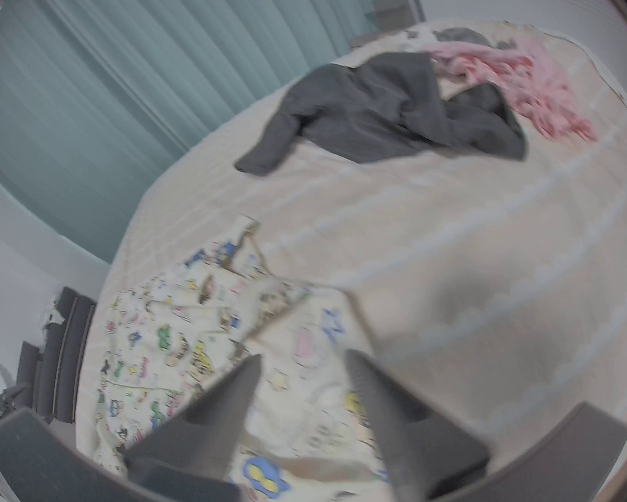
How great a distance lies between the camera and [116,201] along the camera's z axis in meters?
1.209

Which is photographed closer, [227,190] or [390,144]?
[390,144]

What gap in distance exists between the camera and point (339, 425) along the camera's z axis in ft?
0.390

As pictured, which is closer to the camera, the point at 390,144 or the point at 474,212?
the point at 474,212

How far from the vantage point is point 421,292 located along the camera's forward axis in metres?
0.158

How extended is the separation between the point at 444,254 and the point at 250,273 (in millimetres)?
206

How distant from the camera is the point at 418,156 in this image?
23.3cm

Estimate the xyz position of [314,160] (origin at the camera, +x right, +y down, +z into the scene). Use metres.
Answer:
(0.003, -0.152, 0.323)

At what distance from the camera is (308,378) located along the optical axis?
0.149 metres

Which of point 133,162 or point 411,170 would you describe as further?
point 133,162

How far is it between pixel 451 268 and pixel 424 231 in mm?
44

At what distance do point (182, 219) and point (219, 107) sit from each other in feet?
3.413

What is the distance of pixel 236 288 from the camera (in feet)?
0.732

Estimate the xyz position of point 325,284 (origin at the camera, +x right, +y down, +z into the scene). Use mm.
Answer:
(12, 34, 200)

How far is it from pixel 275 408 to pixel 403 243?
0.189 metres

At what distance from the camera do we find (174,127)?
1.011m

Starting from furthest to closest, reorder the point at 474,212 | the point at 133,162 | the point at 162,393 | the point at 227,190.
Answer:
the point at 133,162
the point at 227,190
the point at 162,393
the point at 474,212

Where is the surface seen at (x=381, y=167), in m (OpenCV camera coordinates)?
(0.091, -0.110, 0.251)

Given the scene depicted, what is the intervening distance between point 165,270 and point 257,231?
0.801ft

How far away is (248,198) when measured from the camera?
35.0cm

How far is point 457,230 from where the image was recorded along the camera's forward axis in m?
0.169

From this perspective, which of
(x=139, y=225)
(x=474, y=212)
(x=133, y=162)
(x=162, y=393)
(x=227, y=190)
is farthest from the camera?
(x=133, y=162)

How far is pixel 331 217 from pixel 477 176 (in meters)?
0.178
